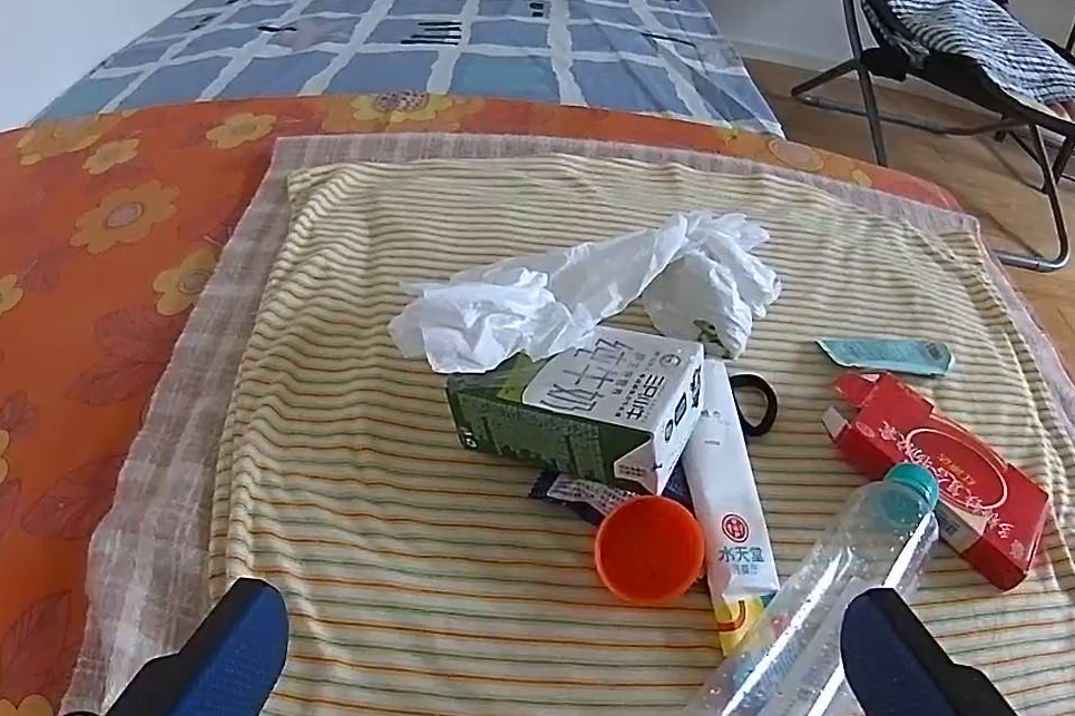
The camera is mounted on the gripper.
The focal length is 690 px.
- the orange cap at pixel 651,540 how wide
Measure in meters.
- My estimate is 0.047 m.
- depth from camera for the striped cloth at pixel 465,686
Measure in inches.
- Estimated at 10.3 in.
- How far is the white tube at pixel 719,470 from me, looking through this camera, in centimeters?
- The depth is 32.0 cm.
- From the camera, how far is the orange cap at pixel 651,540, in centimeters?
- It's 28.5 cm away.
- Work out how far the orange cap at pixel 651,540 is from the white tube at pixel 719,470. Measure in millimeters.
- It comes to 57 mm.
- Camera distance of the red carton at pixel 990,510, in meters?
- That's 0.318 m.
